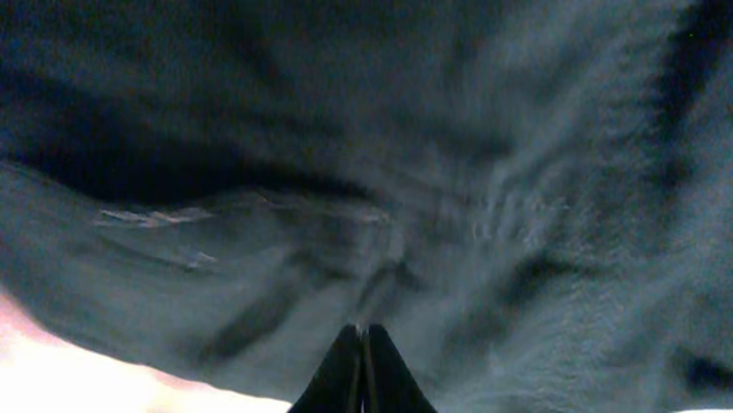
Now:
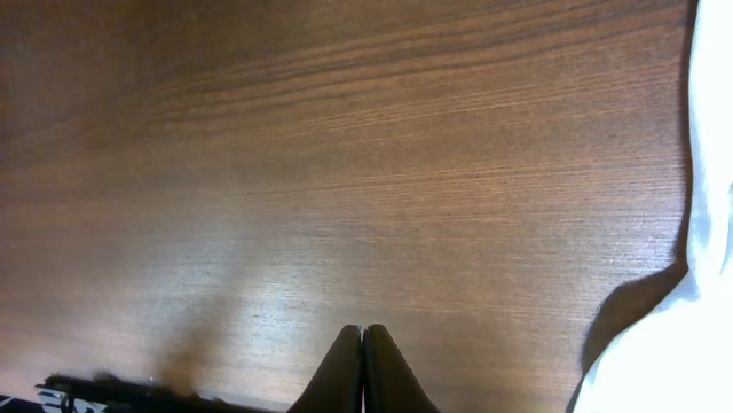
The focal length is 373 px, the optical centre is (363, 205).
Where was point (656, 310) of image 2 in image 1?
out of view
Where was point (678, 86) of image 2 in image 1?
out of view
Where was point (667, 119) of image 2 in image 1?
out of view
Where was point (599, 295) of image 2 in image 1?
out of view
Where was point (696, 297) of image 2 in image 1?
out of view
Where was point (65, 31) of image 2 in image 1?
out of view
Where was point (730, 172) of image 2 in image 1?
out of view
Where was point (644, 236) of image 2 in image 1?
out of view
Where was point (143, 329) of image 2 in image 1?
out of view
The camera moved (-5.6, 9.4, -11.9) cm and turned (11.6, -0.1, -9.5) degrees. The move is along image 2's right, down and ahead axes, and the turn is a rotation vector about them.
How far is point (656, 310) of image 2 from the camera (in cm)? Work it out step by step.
Same point in image 1: out of view, so can't triangulate
Depth by eye ≈ 23.0 cm
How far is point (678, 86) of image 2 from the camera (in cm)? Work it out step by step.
Same point in image 1: out of view, so can't triangulate
Depth by eye ≈ 20.6 cm
